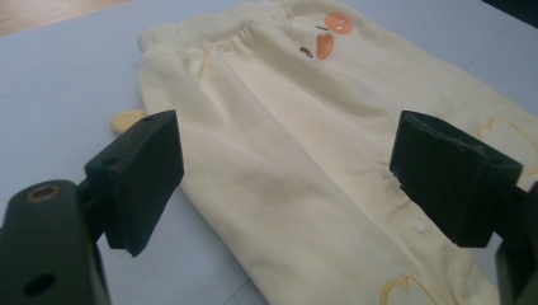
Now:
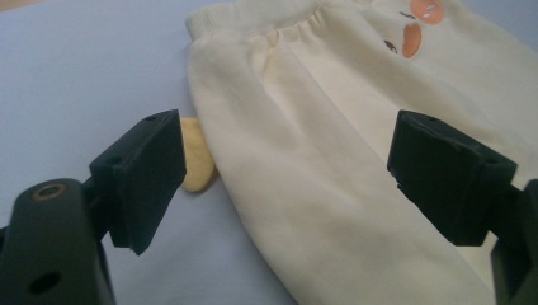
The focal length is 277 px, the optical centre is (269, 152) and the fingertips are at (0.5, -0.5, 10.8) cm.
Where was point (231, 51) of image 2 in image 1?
[170, 58]
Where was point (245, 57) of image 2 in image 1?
[181, 62]
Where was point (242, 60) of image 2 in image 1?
[179, 64]
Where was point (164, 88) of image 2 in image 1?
[120, 90]
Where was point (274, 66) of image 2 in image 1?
[208, 69]
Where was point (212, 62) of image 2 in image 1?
[155, 67]
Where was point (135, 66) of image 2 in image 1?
[97, 76]
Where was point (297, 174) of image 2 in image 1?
[220, 144]
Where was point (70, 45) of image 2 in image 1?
[44, 62]
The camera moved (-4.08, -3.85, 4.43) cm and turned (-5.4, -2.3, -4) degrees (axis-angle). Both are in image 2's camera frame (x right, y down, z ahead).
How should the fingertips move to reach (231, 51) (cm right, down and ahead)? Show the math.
Match in image 1: (170, 58)
Lens distortion: small
Without the rotation = (170, 58) rotated by (5.4, 2.3, 4) degrees = (187, 23)
Parallax in x = 187 - 231 = -44 px
Pixels from centre = 187 - 269 = -82 px
Depth = (focal length * move right - pixels from centre * move ahead) / parallax = (277 * (-4.08) - (-82) * 4.43) / (-44) = (-1130.16 - (-363.26)) / (-44) = -766.9 / (-44) = 17.4 cm
Right of the camera = (x - centre x) * depth / focal length = (231 - 269) * 17.4 / 277 = -2.4 cm
Down from the camera = (y - centre y) * depth / focal length = (51 - 152) * 17.4 / 277 = -6.3 cm
From the fingertips = (right, down, depth) - fingertips = (-2.4, -6.3, 17.4) - (0.5, -0.5, 10.8) = (-2.9, -5.8, 6.6) cm
Between the fingers? no
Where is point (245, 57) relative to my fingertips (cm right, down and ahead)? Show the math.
Match in image 1: (181, 62)
Lens distortion: small
Without the rotation = (181, 62) rotated by (5.4, 2.3, 4) degrees = (198, 28)
Parallax in x = 198 - 245 = -47 px
Pixels from centre = 198 - 269 = -71 px
Depth = (focal length * move right - pixels from centre * move ahead) / parallax = (277 * (-4.08) - (-71) * 4.43) / (-47) = (-1130.16 - (-314.53)) / (-47) = -815.63 / (-47) = 17.4 cm
Right of the camera = (x - centre x) * depth / focal length = (245 - 269) * 17.4 / 277 = -1.5 cm
Down from the camera = (y - centre y) * depth / focal length = (57 - 152) * 17.4 / 277 = -6.0 cm
From the fingertips = (right, down, depth) - fingertips = (-1.5, -6.0, 17.4) - (0.5, -0.5, 10.8) = (-2.0, -5.5, 6.6) cm
Between the fingers? no
